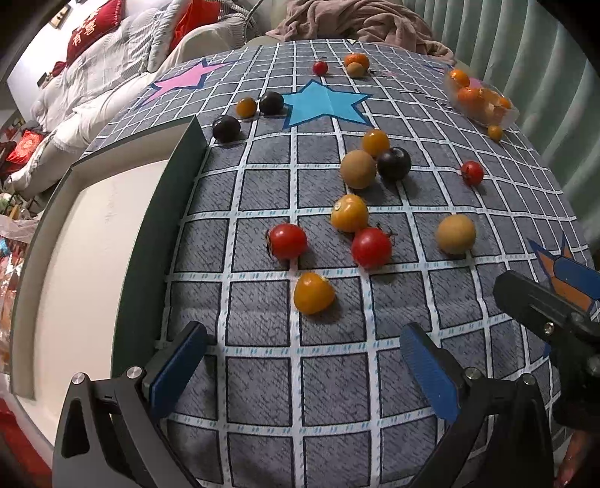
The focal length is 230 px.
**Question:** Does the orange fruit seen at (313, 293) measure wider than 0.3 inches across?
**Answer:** yes

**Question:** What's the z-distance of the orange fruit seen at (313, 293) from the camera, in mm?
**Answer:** around 109 millimeters

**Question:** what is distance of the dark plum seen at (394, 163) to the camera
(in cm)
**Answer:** around 14.0 centimeters

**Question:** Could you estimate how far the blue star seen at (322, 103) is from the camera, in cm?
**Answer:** around 21.2 centimeters

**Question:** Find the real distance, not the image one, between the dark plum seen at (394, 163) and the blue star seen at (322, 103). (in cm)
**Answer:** around 13.3 centimeters

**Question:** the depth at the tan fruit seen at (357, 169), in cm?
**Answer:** around 13.7 centimeters

